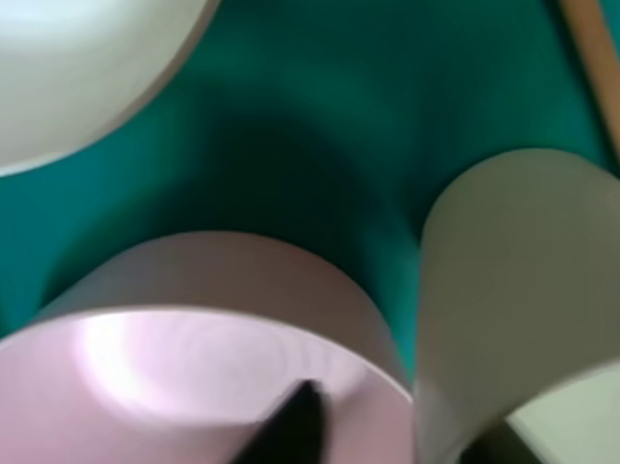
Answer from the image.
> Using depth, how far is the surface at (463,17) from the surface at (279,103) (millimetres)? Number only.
49
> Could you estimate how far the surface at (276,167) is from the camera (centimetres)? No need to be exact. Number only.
15
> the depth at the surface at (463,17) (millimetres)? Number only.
121
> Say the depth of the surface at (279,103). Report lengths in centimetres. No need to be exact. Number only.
14
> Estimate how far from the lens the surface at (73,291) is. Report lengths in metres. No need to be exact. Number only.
0.14
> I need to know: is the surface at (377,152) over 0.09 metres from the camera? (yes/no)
Yes
